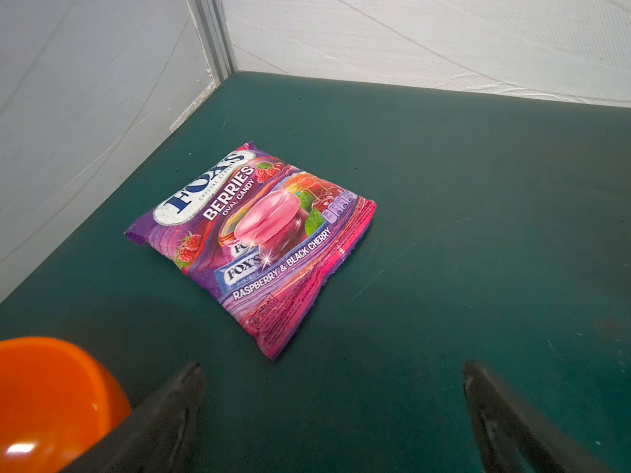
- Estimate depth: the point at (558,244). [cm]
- Approx. 20.0 cm.
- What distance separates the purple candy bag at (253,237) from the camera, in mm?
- Approx. 192 mm.
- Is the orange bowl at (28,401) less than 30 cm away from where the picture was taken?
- Yes.
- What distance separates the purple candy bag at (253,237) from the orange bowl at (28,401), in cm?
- Approx. 12.6 cm.
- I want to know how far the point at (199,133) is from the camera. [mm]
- Approx. 327 mm.
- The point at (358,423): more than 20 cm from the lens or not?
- No.
